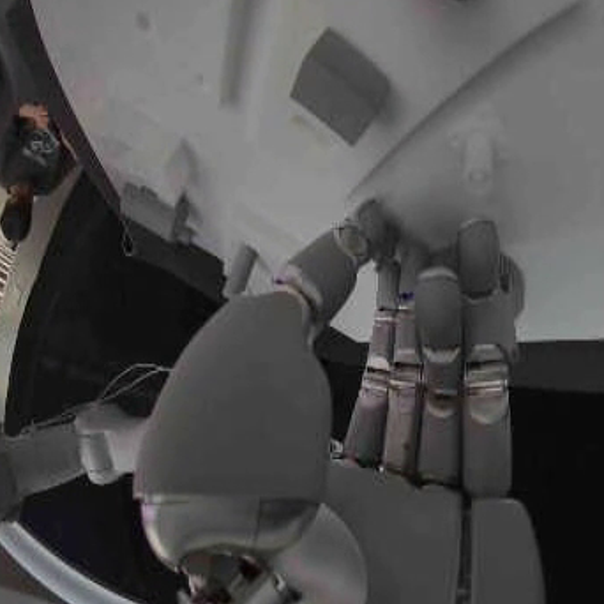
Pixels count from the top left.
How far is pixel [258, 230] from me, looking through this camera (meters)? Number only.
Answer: 0.168
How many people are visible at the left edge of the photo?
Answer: There is one person visible at the left edge.
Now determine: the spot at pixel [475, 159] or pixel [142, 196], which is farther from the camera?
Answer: pixel [142, 196]
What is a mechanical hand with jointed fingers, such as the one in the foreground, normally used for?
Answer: It is normally used for grasping and handling objects.
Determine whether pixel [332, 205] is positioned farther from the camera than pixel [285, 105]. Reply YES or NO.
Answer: YES
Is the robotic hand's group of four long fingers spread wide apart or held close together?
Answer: Held close together
